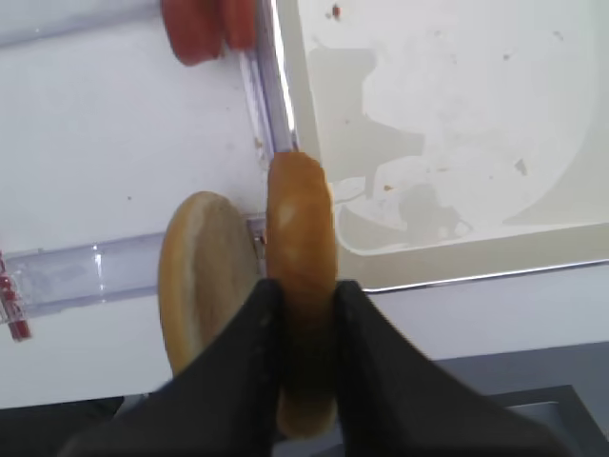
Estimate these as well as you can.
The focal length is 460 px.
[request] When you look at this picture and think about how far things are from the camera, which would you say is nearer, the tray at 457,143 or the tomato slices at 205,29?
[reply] The tomato slices, by the look of it.
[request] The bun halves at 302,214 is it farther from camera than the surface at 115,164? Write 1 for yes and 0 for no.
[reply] 0
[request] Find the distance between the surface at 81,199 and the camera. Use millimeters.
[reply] It's roughly 252 mm from the lens.
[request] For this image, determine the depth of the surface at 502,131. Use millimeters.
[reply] About 228 mm from the camera.
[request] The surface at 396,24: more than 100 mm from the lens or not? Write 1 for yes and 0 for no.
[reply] 1
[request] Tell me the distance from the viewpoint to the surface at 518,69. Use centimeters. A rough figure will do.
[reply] Close to 22 cm.
